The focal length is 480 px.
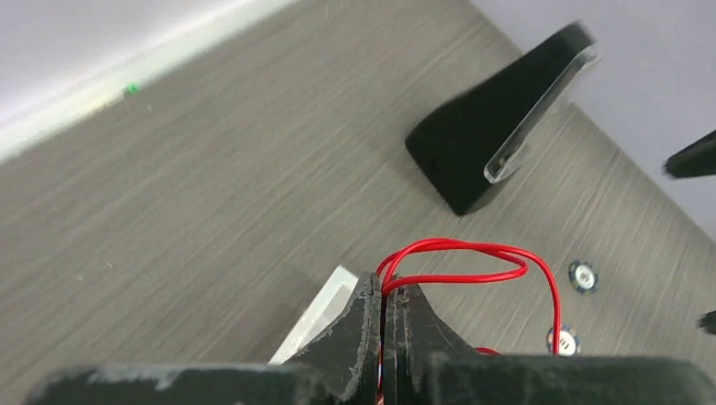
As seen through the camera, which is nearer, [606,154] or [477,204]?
[477,204]

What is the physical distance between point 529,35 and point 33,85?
22.92 inches

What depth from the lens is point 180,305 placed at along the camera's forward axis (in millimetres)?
377

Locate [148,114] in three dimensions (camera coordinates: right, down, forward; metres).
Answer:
(-0.183, -0.077, 0.438)

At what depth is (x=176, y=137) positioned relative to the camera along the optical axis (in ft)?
1.432

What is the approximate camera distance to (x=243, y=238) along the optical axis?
0.416m

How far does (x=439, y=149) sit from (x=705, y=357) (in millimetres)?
416

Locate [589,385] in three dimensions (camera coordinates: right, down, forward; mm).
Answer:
(16, 13, 31)

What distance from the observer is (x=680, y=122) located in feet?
1.971

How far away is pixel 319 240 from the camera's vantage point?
43.7 cm

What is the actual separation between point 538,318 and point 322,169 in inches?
10.61

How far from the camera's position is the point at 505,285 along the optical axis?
47.9 centimetres

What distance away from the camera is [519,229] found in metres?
0.516

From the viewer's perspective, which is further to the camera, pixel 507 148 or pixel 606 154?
pixel 606 154

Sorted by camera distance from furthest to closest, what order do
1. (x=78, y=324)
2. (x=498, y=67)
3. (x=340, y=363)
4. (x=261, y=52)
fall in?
(x=498, y=67)
(x=261, y=52)
(x=78, y=324)
(x=340, y=363)

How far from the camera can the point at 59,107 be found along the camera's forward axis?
41.7 cm

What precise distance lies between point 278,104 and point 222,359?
0.248 metres

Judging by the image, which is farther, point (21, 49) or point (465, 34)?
point (465, 34)

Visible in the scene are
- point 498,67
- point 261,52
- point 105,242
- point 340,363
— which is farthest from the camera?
point 498,67

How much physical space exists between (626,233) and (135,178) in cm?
54.8

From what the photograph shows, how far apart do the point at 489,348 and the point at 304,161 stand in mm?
254

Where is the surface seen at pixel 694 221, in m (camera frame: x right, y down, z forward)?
(0.473, 0.025, 0.623)

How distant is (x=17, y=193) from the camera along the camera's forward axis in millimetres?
377
